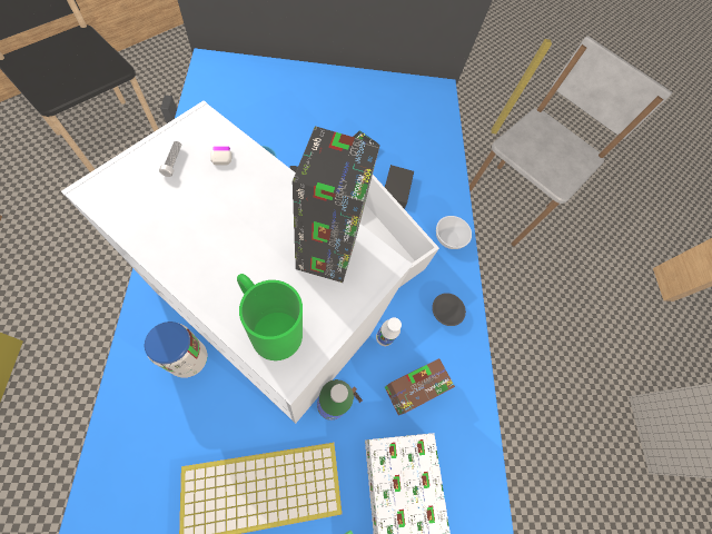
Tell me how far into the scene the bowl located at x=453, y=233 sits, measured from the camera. 42.6 in
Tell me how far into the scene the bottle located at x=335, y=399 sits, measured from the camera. 26.5 in
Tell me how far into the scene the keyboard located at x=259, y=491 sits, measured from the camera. 30.1 in
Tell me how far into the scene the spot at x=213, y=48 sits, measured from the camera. 49.5 in
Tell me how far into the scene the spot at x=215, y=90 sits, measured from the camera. 47.0 in
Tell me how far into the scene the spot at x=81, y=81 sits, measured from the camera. 68.4 in
